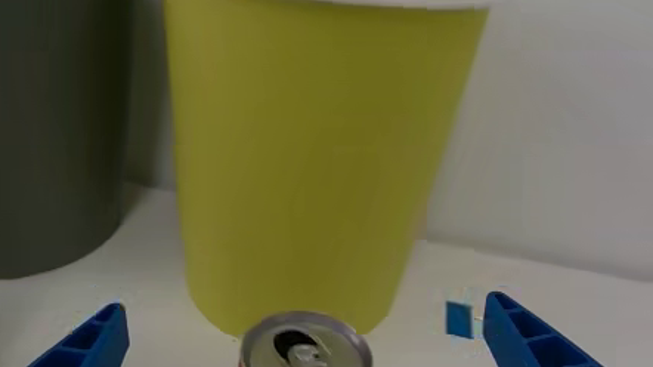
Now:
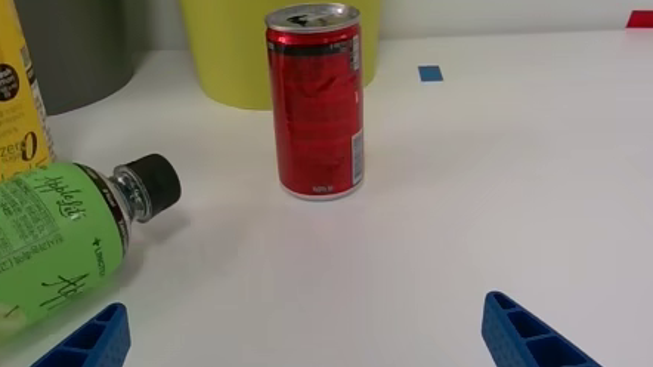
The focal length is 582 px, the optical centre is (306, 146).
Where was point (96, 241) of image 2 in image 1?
out of view
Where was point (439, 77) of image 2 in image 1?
[468, 332]
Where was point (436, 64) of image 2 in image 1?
[469, 303]
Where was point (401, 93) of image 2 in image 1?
[417, 352]
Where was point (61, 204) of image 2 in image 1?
out of view
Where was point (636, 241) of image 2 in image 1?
out of view
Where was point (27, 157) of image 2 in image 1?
out of view
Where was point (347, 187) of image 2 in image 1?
out of view
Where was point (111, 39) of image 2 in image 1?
[95, 198]
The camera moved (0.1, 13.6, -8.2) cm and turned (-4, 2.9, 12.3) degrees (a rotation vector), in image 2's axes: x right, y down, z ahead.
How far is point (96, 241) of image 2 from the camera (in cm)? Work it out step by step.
Match in image 1: out of view, so can't triangulate
Estimated depth ≈ 25.5 cm
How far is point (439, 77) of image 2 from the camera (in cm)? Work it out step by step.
Match in image 1: (468, 332)
Lens distortion: small
Without the rotation = (468, 332) rotated by (4, -2.9, -12.3) degrees = (465, 252)
Parallax in y = 252 − 77 = 175 px
Pixels from centre = 252 − 146 = 106 px
Depth = (focal length × move down − pixels from centre × move ahead) / parallax = (582 × 13.6 − 106 × (-8.2)) / 175 = (7915.2 − (-869.2)) / 175 = 8784.4 / 175 = 50.2 cm
